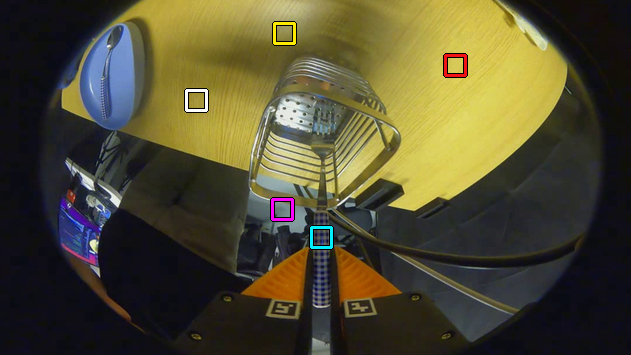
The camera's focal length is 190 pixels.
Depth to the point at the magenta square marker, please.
I'd estimate 1.815 m.

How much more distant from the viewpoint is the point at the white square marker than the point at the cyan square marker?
Approximately 0.046 m.

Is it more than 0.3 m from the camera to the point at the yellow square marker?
Nope.

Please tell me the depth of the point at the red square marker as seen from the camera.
The depth is 0.127 m.

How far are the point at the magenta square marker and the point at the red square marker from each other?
Close to 1.820 m.

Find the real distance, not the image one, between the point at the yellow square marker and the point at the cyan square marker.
About 0.199 m apart.

